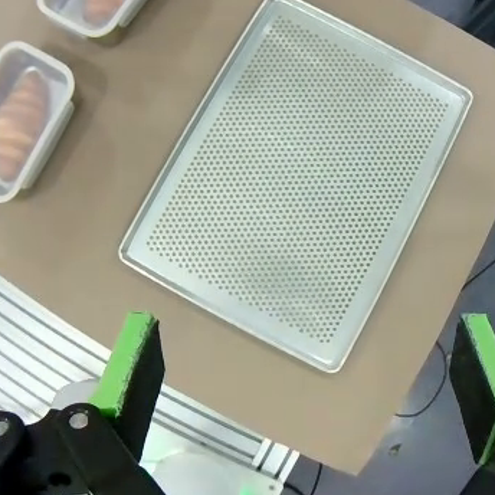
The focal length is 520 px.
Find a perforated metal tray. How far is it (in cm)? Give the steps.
Position in the image: (300, 171)
Opposite edges: (223, 320), (375, 37)
Apparent span = √((375 - 223)² + (320 - 37)²) = 321 px
True span ≈ 41.2 cm
Distance from the camera = focal length × true span / apparent span = 520 × 41.2 / 321 = 66.7 cm
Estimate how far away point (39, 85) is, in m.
0.630
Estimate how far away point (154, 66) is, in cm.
65.5
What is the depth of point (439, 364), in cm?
151.5
